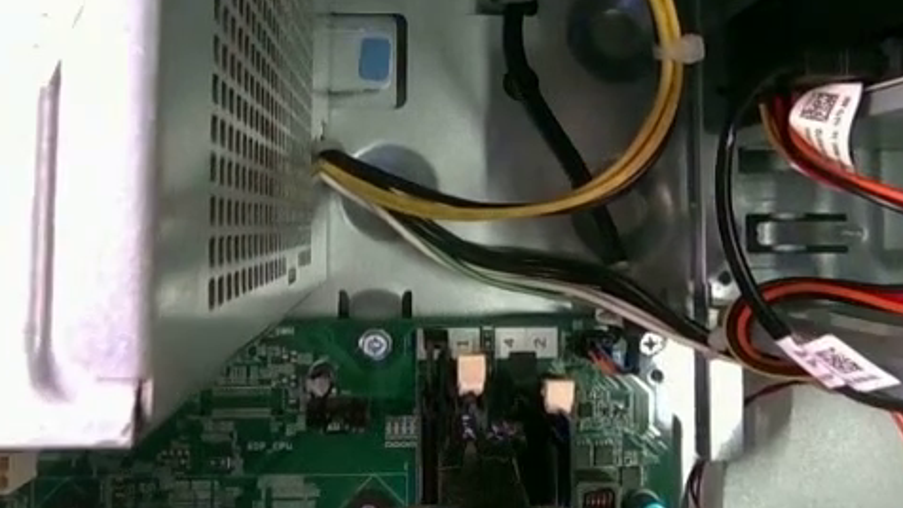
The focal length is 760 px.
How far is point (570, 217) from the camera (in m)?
0.212
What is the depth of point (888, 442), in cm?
21.7
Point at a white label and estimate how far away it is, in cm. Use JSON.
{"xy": [824, 112], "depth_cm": 14.6}
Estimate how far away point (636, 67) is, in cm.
21.5
